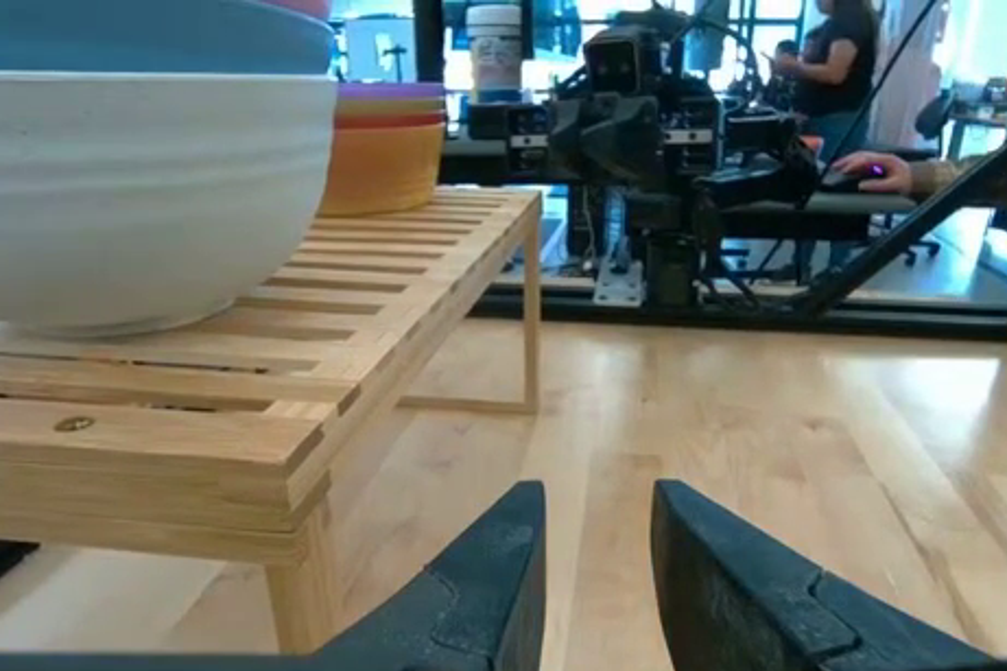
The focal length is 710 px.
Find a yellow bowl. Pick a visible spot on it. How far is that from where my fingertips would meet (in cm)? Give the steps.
Where the fingertips would meet: at (604, 523), depth ≈ 11.0 cm
Yellow bowl: at (385, 160), depth ≈ 38.5 cm
Ahead = object depth − fingertip depth = 38.5 − 11.0 = 27.5 cm
Right of the fingertips ≈ -9.4 cm
Down from the fingertips ≈ -15.0 cm
Total distance = √(ahead² + right² + down²) = √(27.5² + (-9.4)² + (-15.0)²) = 32.7 cm
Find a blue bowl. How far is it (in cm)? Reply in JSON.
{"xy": [136, 36], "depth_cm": 15.4}
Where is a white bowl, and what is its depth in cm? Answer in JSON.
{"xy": [79, 204], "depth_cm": 16.3}
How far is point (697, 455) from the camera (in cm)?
49.3
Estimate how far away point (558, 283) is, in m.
0.816
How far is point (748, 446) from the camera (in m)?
0.503
